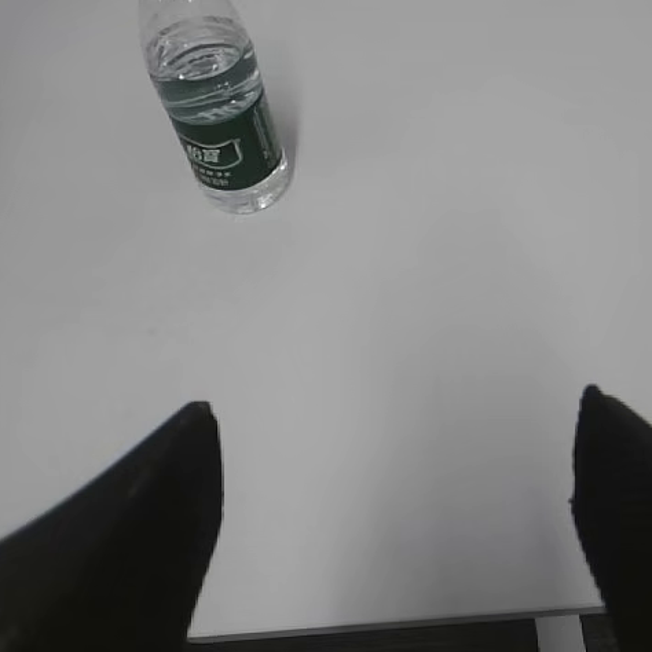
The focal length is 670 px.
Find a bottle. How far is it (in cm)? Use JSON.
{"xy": [200, 59], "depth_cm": 35.7}
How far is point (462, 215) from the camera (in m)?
0.43
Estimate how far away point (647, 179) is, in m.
0.44
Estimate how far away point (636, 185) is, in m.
0.44
